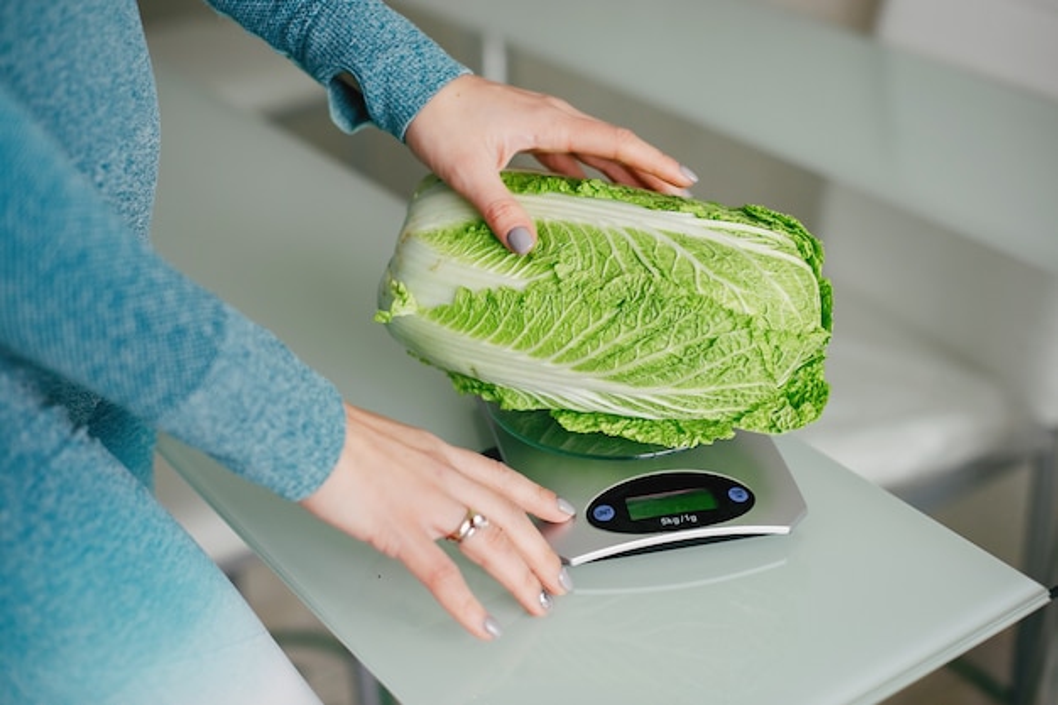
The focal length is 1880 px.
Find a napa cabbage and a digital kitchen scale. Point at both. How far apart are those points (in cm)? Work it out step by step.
Napa cabbage: at (619, 310), depth: about 102.1 cm
Digital kitchen scale: at (649, 486), depth: about 106.3 cm
Offset across the image: about 10.0 cm
Depth offset = 106.3 - 102.1 = 4.2 cm
Distance = sqrt(offset across the image^2 + depth offset^2) = sqrt(10.0^2 + 4.2^2) = 10.8 cm
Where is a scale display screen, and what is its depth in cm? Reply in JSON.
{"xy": [670, 502], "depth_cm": 105.6}
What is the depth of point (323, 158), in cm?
150.6
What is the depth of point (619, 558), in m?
1.04
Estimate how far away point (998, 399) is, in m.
1.17
